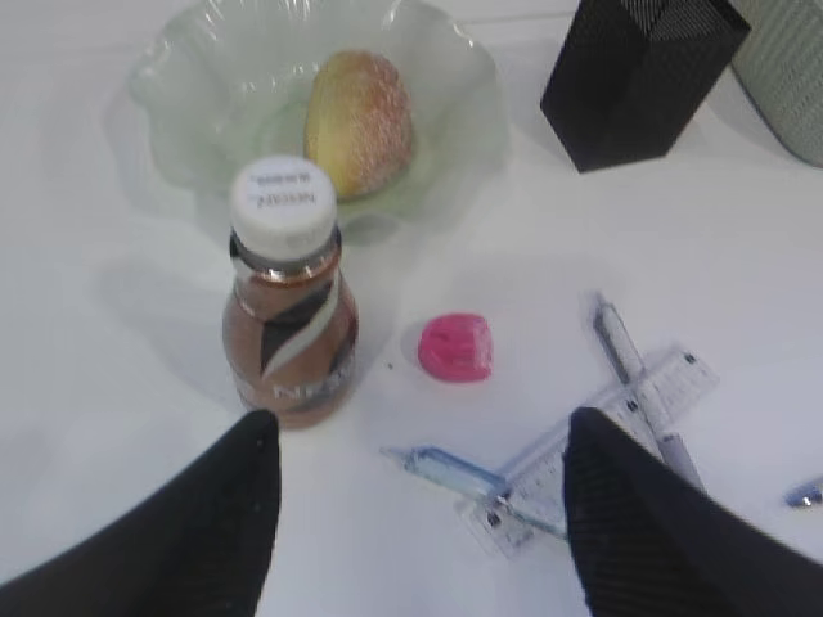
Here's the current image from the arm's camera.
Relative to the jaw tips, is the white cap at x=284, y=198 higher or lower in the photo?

In the photo, the white cap at x=284, y=198 appears higher than the jaw tips.

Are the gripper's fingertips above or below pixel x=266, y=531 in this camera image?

In the camera image, the gripper's fingertips are above pixel x=266, y=531.

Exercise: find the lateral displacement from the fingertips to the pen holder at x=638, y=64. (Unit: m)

Just about 0.125 metres right.

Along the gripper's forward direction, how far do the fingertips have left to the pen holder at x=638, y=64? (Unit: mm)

Something like 285 millimetres.

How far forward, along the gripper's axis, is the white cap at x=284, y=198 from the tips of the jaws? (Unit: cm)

Looks like 8.6 centimetres.

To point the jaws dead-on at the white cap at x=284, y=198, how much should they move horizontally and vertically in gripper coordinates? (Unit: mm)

The gripper should go 41 millimetres left and 30 millimetres up.

